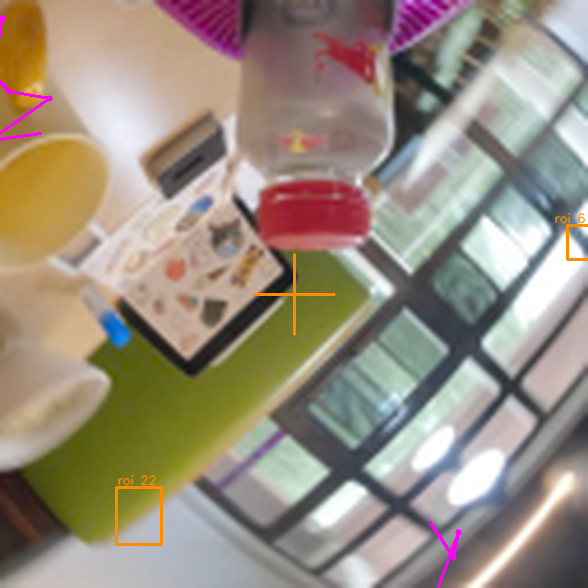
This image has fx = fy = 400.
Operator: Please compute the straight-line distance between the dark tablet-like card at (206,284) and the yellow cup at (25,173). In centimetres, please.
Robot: 40.8 cm.
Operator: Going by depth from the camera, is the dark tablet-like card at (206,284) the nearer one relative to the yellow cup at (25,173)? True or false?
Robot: False.
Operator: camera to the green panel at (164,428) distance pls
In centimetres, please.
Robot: 109.3 cm.
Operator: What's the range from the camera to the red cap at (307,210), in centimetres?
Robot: 9.8 cm.
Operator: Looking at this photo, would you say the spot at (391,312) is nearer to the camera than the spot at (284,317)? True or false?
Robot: False.
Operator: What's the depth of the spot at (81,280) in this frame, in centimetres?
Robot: 43.5 cm.
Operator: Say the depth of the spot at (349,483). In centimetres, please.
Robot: 295.0 cm.
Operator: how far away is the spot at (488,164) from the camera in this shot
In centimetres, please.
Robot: 280.3 cm.
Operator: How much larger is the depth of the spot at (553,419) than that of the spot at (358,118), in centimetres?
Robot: 252.7 cm.
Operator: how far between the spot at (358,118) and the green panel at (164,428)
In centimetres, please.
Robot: 116.3 cm.
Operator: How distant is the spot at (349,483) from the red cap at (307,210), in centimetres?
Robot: 327.5 cm.
